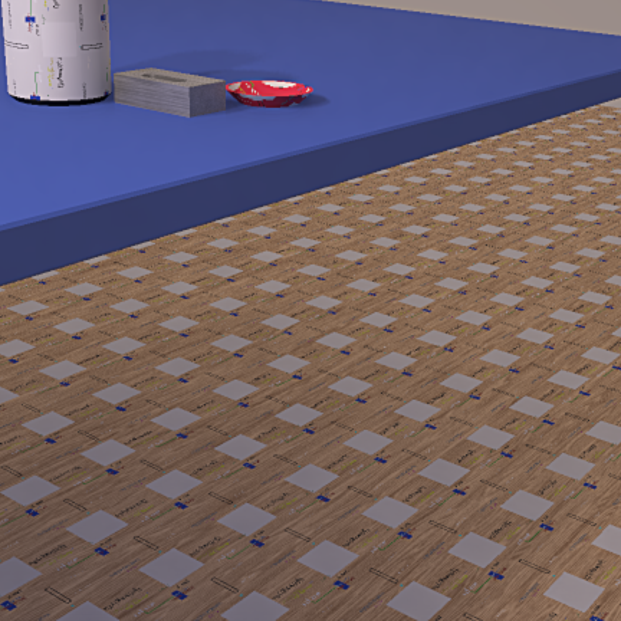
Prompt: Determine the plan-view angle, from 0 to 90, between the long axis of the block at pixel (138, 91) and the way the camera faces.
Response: approx. 53 degrees

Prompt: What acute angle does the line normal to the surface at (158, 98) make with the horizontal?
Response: approx. 0 degrees

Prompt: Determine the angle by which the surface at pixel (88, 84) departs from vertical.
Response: approx. 0 degrees

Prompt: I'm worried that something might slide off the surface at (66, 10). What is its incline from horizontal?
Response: approx. 90 degrees

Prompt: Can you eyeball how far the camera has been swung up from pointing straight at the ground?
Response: approx. 68 degrees

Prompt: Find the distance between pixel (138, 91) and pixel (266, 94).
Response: approx. 11 cm

